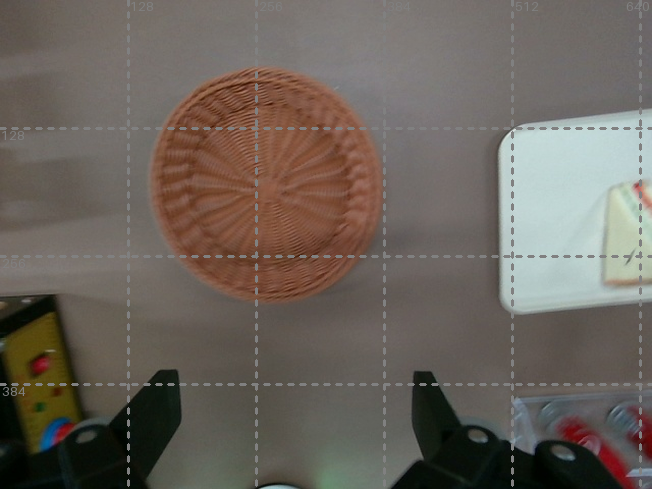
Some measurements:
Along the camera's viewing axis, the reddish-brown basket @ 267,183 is 540 millimeters out.
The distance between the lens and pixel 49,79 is 523 millimeters.
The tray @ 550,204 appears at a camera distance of 549 millimeters.
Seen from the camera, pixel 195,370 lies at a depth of 625 millimeters.
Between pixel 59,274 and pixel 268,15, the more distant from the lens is pixel 59,274.
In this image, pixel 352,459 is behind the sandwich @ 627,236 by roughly 104 millimeters.
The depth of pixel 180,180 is 527 millimeters.
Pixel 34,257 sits 584 millimeters from the camera.
